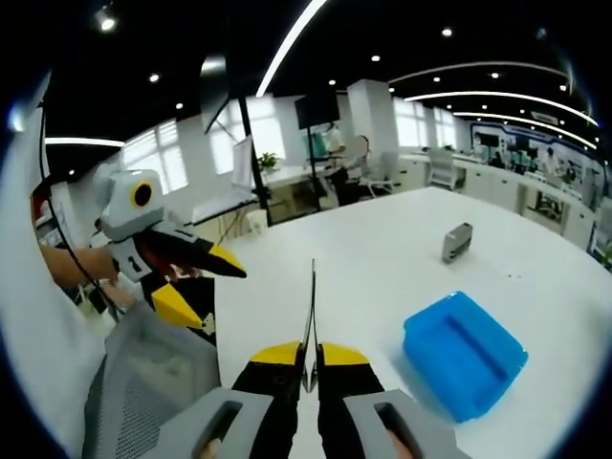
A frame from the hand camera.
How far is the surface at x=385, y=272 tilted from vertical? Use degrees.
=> 90°
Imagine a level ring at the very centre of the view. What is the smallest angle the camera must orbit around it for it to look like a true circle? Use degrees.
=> 68°
